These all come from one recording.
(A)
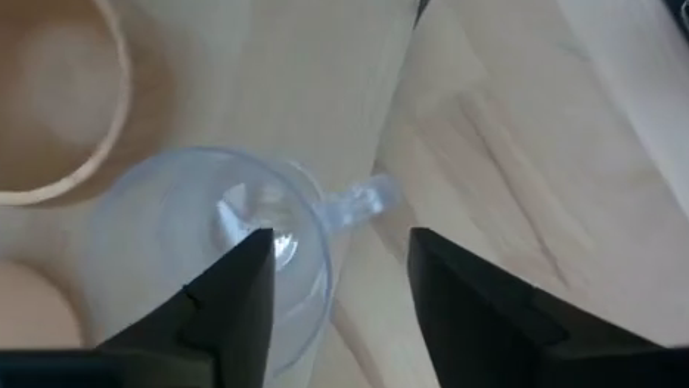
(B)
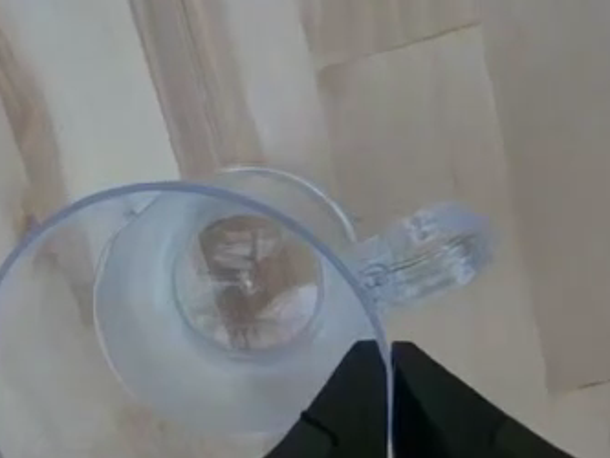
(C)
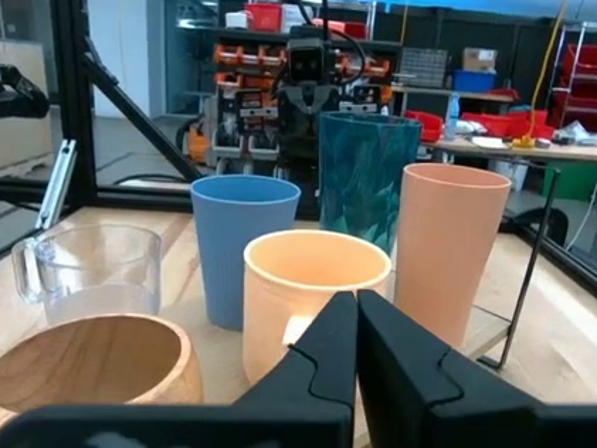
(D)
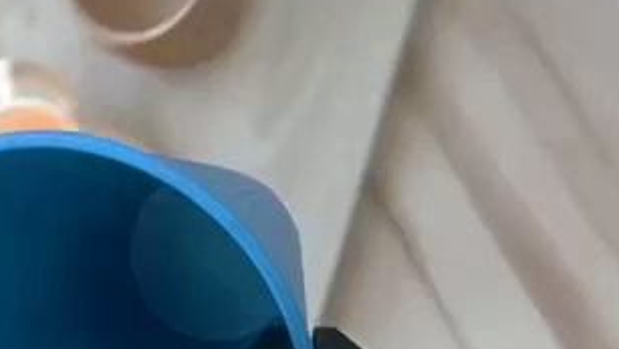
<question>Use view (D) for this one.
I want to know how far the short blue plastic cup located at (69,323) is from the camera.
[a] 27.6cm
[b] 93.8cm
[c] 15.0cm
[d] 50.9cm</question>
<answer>[c] 15.0cm</answer>
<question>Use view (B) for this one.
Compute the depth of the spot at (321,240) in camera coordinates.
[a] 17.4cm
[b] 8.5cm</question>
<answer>[a] 17.4cm</answer>
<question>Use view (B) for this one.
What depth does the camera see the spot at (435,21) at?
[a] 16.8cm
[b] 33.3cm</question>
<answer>[a] 16.8cm</answer>
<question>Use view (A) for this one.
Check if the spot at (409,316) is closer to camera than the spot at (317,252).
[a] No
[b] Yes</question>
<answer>[a] No</answer>
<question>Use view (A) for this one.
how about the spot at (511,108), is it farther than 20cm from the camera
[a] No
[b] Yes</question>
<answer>[b] Yes</answer>
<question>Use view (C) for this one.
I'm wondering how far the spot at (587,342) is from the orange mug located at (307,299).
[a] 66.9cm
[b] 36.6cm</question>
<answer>[b] 36.6cm</answer>
